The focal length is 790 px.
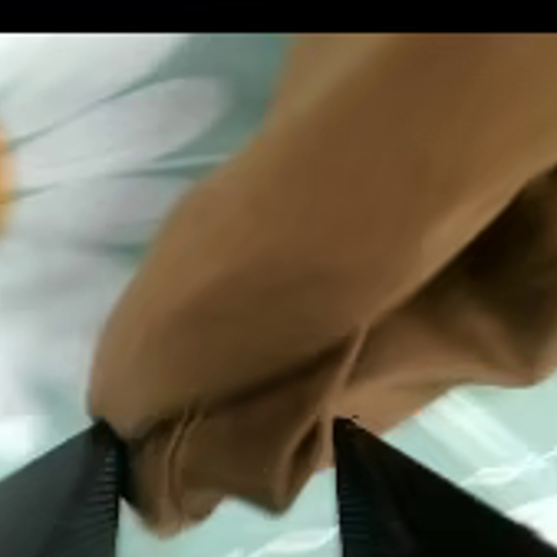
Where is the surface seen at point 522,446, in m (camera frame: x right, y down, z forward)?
(0.076, 0.052, 0.247)

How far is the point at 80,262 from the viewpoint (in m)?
0.153

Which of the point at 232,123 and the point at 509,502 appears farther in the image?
the point at 509,502

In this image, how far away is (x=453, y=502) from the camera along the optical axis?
8.7 centimetres

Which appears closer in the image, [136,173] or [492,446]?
[136,173]

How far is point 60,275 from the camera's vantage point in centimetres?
15.2

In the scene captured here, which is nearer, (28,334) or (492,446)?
(28,334)

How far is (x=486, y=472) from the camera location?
24.4cm

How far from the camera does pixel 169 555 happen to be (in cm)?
19.8

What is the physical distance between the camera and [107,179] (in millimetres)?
150

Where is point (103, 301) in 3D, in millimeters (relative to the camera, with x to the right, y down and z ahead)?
(-35, 5, 159)

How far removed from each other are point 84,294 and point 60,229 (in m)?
0.015

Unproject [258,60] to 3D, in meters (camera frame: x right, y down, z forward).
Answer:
(-0.004, -0.042, 0.156)

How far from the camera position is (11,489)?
8.6 cm

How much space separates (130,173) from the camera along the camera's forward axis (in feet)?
0.497

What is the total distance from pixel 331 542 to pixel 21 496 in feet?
0.509

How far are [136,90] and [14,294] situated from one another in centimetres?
4.5

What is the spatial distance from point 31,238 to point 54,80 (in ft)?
0.096

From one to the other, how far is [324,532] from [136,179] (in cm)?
12.1

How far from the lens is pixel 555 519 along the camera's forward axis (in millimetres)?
273
